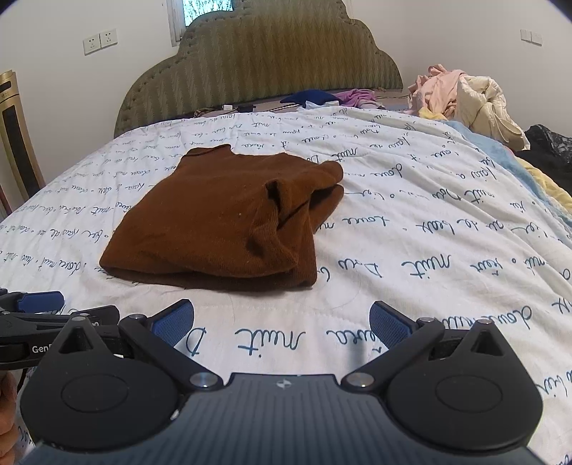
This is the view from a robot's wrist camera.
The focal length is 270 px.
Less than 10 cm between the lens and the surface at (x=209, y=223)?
no
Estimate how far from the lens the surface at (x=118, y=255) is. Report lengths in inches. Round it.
8 in
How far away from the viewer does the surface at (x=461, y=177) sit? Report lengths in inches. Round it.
12 in
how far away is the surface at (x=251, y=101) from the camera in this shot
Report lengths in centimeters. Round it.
132 cm
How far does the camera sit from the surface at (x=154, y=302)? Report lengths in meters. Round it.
0.20 m
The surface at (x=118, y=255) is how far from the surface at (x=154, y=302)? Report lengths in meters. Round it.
0.06 m
